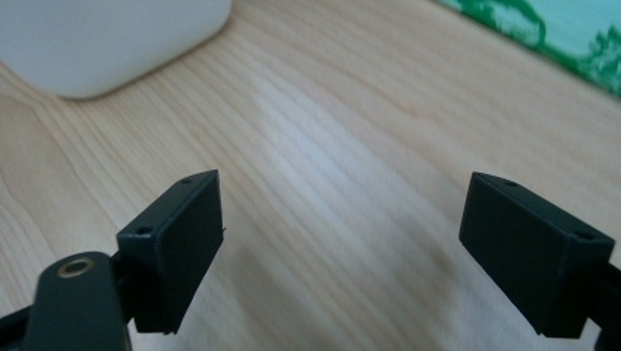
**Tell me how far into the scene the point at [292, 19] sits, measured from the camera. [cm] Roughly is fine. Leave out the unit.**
17

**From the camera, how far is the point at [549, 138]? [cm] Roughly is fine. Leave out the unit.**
13

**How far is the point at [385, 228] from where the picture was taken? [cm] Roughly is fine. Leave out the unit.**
11

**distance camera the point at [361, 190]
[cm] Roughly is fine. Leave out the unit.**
12

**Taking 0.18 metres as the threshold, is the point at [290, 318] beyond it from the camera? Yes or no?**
No.

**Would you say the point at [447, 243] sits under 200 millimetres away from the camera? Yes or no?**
Yes.

